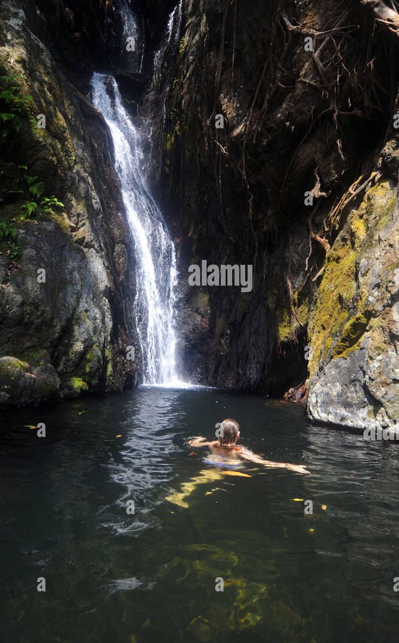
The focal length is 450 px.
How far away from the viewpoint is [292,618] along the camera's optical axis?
2600 mm

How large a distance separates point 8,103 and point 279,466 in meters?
10.4

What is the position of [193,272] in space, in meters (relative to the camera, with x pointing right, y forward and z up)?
(-0.21, 17.83, 1.96)

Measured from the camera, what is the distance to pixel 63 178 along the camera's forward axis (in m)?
12.3

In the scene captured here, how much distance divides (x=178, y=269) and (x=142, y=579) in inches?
615

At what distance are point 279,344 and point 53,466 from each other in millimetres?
8559

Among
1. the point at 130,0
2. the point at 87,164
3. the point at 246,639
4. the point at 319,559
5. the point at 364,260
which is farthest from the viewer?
the point at 130,0

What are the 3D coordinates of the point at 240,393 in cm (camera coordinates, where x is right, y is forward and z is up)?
(129, 1421, -227)

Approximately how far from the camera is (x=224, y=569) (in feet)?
10.3

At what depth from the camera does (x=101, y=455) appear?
6089 mm

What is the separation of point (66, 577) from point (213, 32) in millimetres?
13844

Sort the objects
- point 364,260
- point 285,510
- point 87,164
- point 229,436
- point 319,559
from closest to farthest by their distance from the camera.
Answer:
point 319,559 → point 285,510 → point 229,436 → point 364,260 → point 87,164

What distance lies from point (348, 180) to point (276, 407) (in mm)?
5943

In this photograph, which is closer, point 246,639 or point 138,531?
point 246,639

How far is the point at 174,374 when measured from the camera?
17.3 m

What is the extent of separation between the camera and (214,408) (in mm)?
10349

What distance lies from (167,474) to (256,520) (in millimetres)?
1560

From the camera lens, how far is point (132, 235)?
55.3 ft

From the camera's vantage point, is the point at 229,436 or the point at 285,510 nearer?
the point at 285,510

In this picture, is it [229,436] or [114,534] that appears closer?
[114,534]

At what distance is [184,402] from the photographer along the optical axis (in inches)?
445

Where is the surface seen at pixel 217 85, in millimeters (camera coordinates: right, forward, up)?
(518, 12489, 6707)

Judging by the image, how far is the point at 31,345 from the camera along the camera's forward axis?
1020 centimetres
